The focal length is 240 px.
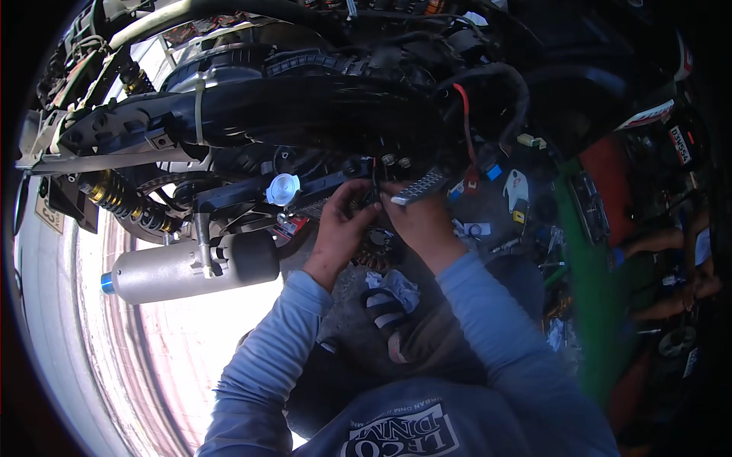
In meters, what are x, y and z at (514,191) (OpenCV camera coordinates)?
(0.548, -0.117, 0.772)

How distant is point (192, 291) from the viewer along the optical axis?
1.069 feet

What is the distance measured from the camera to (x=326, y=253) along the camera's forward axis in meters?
0.310

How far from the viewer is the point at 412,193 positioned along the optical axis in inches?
8.85

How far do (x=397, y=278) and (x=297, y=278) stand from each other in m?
0.474

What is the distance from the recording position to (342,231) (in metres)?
0.316

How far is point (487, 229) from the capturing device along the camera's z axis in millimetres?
755

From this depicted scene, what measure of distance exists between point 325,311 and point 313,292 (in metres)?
0.042

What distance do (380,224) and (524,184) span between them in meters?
0.728

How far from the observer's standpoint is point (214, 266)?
342mm

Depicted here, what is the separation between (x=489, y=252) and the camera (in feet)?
2.421

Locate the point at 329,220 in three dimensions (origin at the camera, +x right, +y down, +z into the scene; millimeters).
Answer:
(-58, -2, 324)

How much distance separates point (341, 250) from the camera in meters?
0.313

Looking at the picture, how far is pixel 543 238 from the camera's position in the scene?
2.427ft

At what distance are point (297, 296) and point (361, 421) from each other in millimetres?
182

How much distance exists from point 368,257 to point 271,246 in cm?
18.9

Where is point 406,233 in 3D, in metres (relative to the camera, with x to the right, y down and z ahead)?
(0.050, 0.016, 0.327)
